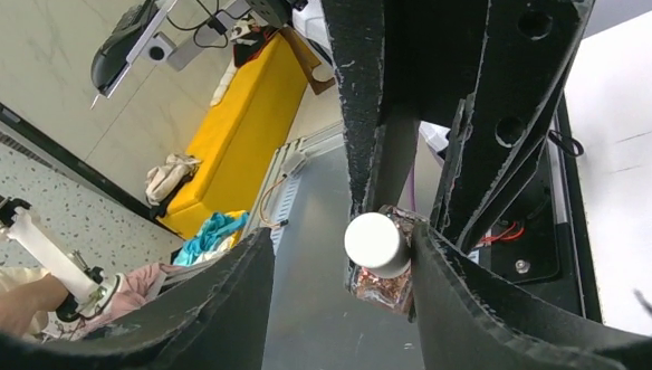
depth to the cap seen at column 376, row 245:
134 millimeters.
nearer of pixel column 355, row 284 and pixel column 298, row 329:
Pixel column 355, row 284.
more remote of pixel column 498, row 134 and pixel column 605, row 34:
Pixel column 605, row 34.
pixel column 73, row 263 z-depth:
886 millimeters.
